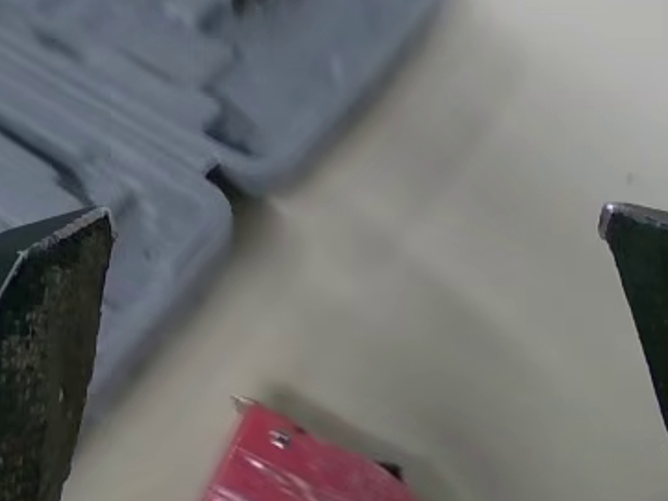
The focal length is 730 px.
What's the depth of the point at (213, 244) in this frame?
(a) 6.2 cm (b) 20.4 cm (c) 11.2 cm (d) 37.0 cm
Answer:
b
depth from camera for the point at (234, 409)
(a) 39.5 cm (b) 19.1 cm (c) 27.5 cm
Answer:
b
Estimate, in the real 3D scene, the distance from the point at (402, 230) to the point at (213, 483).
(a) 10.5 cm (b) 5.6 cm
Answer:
a
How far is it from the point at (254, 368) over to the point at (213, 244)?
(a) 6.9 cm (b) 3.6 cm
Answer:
b
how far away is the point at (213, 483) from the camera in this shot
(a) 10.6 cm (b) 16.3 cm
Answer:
b
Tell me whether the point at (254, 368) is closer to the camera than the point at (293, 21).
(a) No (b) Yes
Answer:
b
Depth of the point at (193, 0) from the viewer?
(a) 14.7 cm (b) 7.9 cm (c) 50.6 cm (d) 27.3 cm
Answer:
d
